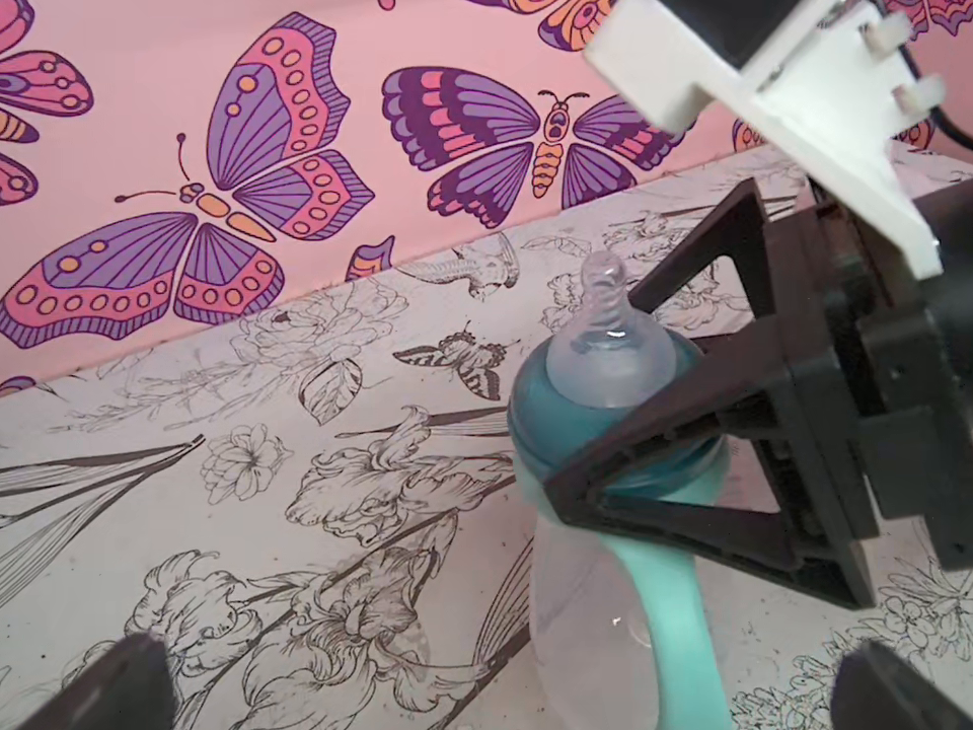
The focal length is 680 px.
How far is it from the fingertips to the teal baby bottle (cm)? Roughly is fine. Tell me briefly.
The teal baby bottle is located 11 centimeters from the end effector's fingertips.
